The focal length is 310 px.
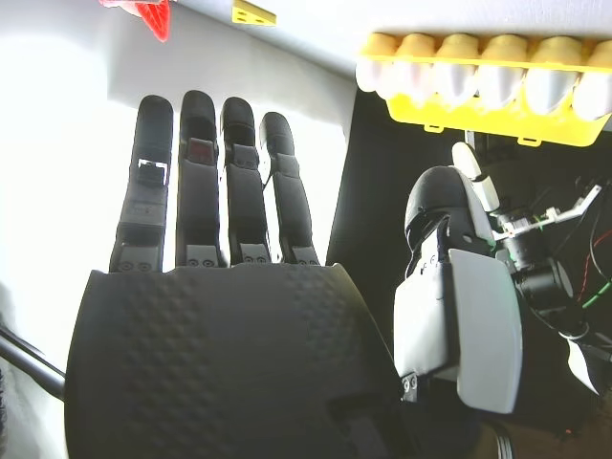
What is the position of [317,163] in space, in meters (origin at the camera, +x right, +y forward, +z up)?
(0.017, 0.588, 0.146)

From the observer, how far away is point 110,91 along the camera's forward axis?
0.330m

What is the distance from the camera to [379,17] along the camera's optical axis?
0.952ft

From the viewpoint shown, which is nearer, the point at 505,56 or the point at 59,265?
the point at 505,56

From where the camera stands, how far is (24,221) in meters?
0.314

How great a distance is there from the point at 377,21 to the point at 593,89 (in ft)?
0.678

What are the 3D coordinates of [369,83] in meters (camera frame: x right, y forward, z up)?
(0.073, 0.359, 0.186)

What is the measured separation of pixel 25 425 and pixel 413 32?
0.633 metres

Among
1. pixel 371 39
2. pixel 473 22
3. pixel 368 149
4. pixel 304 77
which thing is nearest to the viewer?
pixel 473 22

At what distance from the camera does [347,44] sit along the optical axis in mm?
396

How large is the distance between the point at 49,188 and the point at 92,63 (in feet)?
0.470

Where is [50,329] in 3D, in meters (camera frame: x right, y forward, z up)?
(-0.312, 0.350, -0.110)

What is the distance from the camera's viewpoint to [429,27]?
28.6 cm

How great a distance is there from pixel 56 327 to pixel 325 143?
0.507m

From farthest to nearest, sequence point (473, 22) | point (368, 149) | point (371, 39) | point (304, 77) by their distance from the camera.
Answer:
1. point (368, 149)
2. point (304, 77)
3. point (371, 39)
4. point (473, 22)

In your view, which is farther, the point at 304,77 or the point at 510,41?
the point at 304,77

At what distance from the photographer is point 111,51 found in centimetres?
32.0

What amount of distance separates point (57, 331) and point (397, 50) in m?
0.513

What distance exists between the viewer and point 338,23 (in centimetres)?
32.9

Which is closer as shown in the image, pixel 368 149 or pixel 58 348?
pixel 58 348

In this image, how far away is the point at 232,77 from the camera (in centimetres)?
42.4

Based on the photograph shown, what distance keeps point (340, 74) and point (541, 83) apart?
0.385 meters

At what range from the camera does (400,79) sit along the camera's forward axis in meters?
0.335
